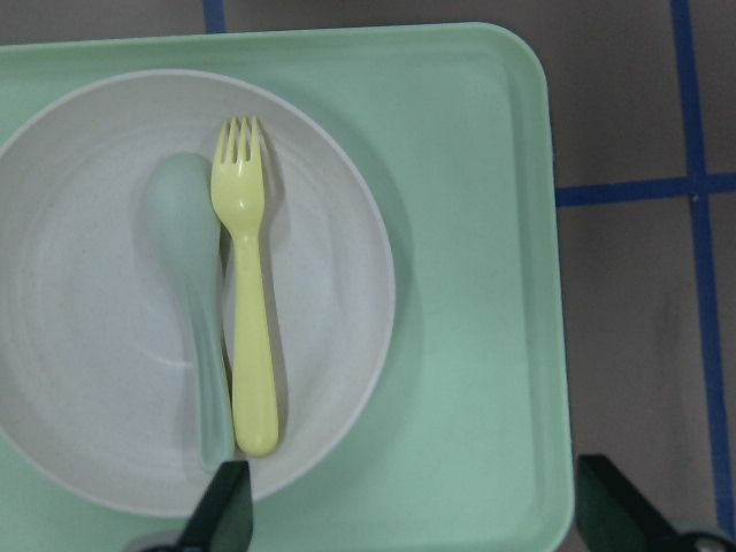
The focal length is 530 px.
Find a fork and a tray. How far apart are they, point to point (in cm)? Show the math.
Fork: pixel (238, 201), depth ≈ 24.5 cm
Tray: pixel (453, 460), depth ≈ 26.2 cm
Gap across the image ≈ 16.1 cm
Depth gap = 26.2 − 24.5 = 1.7 cm
Straight-line distance = √(gap across the image² + depth gap²) = √(16.1² + 1.7²) = 16.2 cm
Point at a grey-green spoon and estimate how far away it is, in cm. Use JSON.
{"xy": [182, 219], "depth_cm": 24.9}
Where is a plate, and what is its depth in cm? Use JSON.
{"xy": [98, 370], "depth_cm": 25.8}
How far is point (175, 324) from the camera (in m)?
0.258
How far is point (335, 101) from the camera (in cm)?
26.0
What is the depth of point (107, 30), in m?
0.259
